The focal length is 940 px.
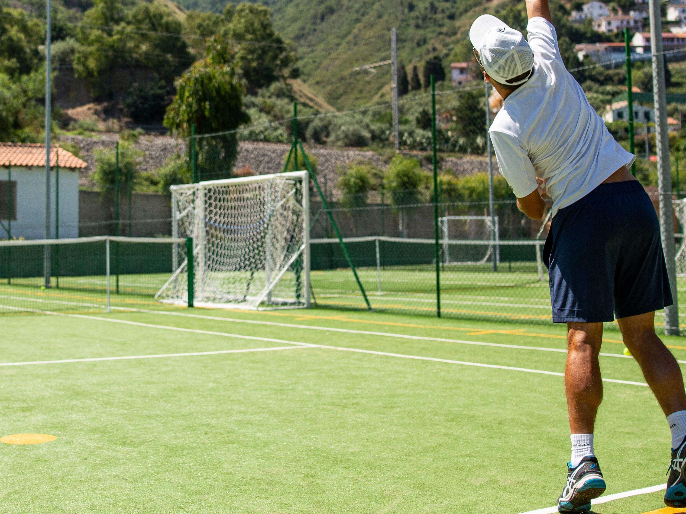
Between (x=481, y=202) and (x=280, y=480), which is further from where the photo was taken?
(x=481, y=202)

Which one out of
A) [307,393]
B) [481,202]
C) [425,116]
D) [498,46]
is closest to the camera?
[498,46]

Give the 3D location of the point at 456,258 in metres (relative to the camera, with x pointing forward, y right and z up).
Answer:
(33.01, 3.77, 0.02)

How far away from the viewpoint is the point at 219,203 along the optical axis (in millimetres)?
18074

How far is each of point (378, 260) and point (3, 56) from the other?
58.3 m

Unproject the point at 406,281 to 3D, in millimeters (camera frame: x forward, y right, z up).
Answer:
(25200, 1592, -604)

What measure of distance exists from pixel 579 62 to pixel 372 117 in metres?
31.7

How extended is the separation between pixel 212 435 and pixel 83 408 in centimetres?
131

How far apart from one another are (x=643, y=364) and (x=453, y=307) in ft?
42.0

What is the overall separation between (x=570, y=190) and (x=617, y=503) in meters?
1.37

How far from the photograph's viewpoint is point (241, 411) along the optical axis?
6.57 metres

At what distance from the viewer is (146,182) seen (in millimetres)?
37154

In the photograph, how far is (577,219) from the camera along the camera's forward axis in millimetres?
4006

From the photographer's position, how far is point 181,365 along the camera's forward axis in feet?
29.7

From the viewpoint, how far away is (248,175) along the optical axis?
38.3 meters

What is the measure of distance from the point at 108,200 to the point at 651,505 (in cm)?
3229

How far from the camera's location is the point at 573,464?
403 centimetres

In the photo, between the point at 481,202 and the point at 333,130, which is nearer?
the point at 481,202

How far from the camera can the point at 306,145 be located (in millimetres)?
55113

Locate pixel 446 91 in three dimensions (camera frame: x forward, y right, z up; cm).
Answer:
(1860, 201, 325)

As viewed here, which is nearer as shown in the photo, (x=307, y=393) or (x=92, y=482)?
(x=92, y=482)

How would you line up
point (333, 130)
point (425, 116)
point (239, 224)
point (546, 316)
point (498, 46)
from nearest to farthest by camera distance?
point (498, 46)
point (546, 316)
point (239, 224)
point (425, 116)
point (333, 130)

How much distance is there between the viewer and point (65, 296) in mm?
20283
